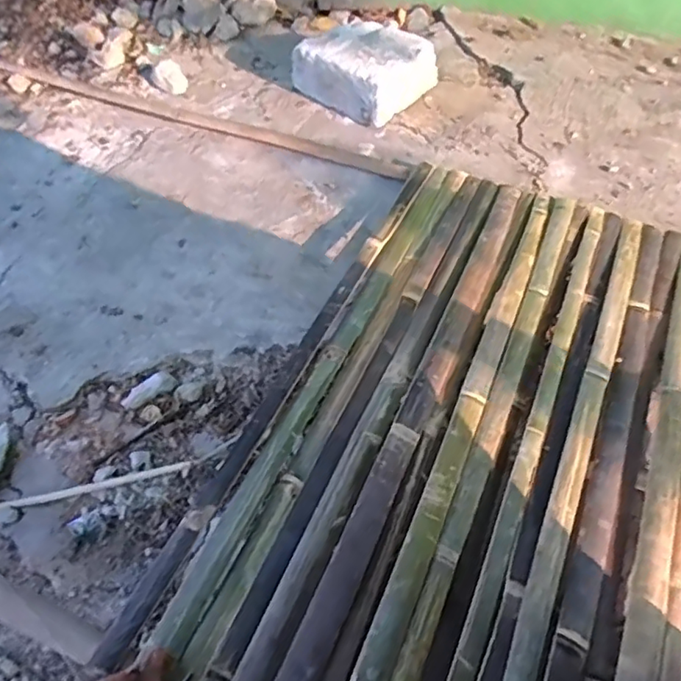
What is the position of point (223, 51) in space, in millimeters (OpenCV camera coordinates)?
(-276, -678, 1367)

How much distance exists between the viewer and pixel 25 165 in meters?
1.11

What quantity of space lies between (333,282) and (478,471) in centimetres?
36.4

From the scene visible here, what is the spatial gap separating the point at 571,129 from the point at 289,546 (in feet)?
3.10

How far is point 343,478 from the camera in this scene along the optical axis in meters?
0.63

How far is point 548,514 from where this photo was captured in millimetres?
612

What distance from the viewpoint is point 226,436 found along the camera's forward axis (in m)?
0.74

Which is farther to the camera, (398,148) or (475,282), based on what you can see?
(398,148)

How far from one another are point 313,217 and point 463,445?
0.49 m

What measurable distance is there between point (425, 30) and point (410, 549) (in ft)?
4.03

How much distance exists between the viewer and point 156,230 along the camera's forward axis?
0.97m

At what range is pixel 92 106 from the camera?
122.9 centimetres

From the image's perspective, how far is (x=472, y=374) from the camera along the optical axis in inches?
28.73

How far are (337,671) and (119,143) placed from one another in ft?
3.37

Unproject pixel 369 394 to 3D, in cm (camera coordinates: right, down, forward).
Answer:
(3.5, 6.5, 70.2)

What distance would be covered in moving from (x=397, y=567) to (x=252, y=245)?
0.56m

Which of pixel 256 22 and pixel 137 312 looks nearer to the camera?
pixel 137 312

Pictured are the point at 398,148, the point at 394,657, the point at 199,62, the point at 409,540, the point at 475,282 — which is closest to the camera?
the point at 394,657

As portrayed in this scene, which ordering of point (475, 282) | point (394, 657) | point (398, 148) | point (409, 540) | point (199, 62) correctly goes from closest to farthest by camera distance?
1. point (394, 657)
2. point (409, 540)
3. point (475, 282)
4. point (398, 148)
5. point (199, 62)

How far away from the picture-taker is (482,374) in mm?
729

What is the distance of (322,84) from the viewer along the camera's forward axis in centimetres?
114.9

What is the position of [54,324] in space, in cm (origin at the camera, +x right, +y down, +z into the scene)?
(-41.5, -2.3, 84.6)

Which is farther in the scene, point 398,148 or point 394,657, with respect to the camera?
point 398,148
